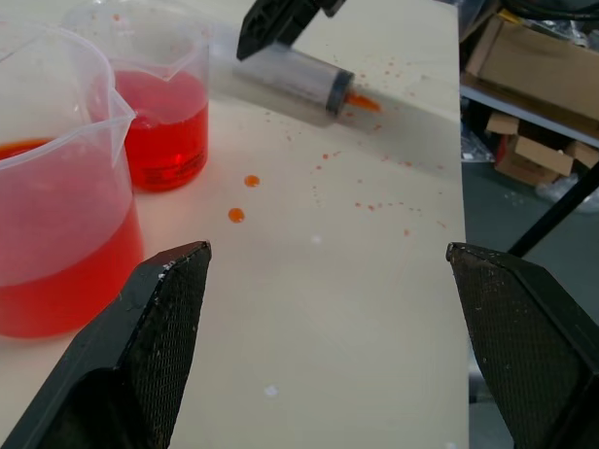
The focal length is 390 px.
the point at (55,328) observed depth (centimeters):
16.2
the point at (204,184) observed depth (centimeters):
25.3
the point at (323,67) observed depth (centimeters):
31.4
